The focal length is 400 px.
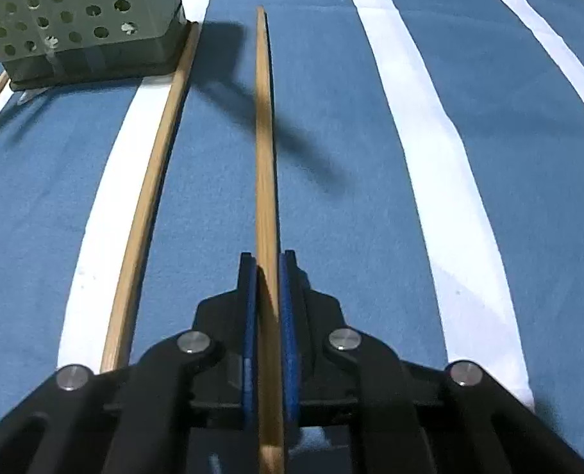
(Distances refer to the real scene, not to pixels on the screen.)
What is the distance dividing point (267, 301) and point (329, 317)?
0.128 feet

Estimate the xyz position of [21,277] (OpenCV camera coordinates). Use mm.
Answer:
(-111, 22, 136)

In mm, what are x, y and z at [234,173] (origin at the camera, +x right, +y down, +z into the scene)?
(-24, -26, 160)

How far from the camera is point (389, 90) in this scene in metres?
0.18

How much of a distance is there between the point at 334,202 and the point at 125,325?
0.09m

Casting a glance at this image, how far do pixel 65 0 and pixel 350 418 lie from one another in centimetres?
21.9

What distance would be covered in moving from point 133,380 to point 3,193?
15.4cm

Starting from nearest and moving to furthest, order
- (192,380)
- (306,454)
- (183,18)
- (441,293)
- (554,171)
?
(192,380) → (306,454) → (441,293) → (554,171) → (183,18)

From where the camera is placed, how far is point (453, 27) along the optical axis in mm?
217

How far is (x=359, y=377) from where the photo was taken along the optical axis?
0.07m

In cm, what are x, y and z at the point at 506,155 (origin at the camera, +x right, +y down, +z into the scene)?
(10.0, -3.4, 16.0)

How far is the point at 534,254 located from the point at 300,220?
9.4cm

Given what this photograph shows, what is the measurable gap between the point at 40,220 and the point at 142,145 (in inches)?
2.37

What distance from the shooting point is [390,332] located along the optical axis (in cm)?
12.4

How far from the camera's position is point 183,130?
17.5 centimetres

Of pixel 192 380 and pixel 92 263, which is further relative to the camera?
pixel 92 263

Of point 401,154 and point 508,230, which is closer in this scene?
point 508,230

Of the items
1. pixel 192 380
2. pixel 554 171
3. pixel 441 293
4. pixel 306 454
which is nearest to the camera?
pixel 192 380

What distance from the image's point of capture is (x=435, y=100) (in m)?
0.18

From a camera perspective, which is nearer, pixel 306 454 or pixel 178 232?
pixel 306 454

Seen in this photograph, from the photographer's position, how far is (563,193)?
147mm

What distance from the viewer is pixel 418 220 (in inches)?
5.72

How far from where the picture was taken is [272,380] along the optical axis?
0.12 metres
